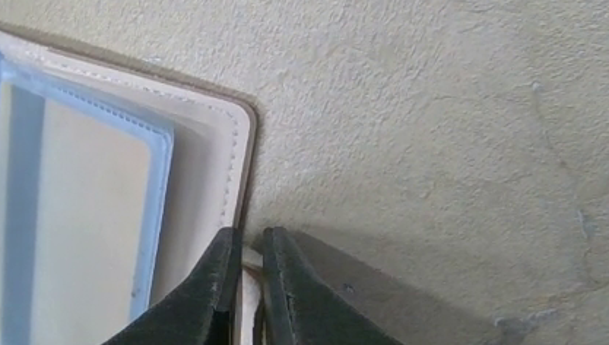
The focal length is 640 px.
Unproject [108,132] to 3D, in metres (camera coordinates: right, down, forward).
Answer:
(-0.050, -0.010, 0.158)

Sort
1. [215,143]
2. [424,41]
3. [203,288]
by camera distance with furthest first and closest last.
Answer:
[215,143]
[424,41]
[203,288]

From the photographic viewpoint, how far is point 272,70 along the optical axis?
14.0cm

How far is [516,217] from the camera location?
13.0cm

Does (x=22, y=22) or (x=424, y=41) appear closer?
(x=424, y=41)

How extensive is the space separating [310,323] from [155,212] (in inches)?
3.12

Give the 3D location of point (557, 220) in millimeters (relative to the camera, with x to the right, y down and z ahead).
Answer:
(49, 9, 128)

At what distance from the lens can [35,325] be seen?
0.599 ft

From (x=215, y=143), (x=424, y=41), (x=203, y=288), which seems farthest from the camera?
(x=215, y=143)

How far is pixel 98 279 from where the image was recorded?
16.9 cm

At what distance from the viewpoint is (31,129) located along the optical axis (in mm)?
166

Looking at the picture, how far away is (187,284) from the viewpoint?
0.104 metres

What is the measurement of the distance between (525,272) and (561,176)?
22 millimetres

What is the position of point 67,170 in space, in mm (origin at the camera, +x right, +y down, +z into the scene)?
(-63, -1, 165)

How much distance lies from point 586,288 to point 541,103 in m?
0.038

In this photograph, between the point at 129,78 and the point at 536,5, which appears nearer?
the point at 536,5

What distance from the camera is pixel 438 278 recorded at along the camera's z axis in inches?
5.51

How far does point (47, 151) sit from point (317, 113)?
7.7 centimetres

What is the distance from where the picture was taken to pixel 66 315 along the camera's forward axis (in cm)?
17.6

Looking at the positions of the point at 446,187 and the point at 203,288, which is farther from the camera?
the point at 446,187

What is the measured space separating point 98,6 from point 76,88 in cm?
2.2

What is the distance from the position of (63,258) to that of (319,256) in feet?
0.243

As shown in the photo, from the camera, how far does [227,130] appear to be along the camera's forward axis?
146 mm
